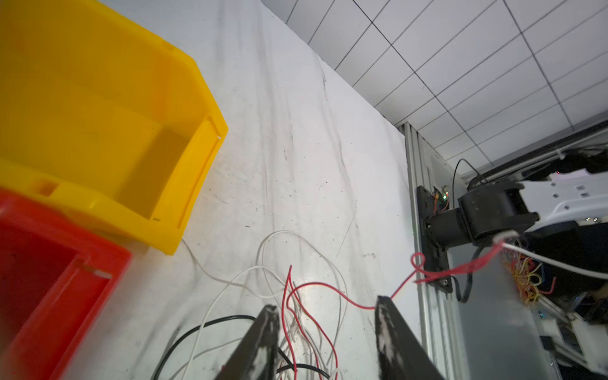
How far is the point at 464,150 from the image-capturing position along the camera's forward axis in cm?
60.3

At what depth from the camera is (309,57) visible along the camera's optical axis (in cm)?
40.0

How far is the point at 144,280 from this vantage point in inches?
6.04

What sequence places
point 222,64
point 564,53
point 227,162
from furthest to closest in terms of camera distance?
point 564,53
point 222,64
point 227,162

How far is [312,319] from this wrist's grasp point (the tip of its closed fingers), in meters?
0.139

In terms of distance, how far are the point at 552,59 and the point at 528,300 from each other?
1.902ft

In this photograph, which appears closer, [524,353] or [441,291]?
[441,291]

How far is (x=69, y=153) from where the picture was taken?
0.153 meters

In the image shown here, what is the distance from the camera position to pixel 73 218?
9.8 centimetres

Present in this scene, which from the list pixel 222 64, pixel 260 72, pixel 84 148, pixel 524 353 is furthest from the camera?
pixel 524 353

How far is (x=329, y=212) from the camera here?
0.286 metres

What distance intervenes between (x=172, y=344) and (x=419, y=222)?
0.406 metres

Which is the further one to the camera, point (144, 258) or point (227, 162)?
point (227, 162)

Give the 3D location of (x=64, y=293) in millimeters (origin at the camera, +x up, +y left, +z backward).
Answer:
(-46, 120, -102)

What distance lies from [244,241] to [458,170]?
688mm

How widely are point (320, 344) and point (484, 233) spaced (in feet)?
0.979

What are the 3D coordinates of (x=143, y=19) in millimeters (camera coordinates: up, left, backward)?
(172, 183, -228)

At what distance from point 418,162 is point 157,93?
0.507 m

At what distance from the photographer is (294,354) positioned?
19.4cm

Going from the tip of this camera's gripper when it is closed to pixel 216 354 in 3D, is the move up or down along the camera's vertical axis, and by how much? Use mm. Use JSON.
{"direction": "down", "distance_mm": 66}

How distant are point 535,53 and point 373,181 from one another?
1.321ft

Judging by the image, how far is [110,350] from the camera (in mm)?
133

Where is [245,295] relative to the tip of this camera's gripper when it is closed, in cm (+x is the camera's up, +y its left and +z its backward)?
(-3.6, 6.1, -9.4)

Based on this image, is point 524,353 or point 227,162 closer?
point 227,162

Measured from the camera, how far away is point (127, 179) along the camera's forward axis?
167 mm

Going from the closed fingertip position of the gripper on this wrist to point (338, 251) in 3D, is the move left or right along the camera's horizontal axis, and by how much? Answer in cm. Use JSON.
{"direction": "right", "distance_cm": 3.0}

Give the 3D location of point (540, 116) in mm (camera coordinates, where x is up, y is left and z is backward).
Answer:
(165, -527, -499)
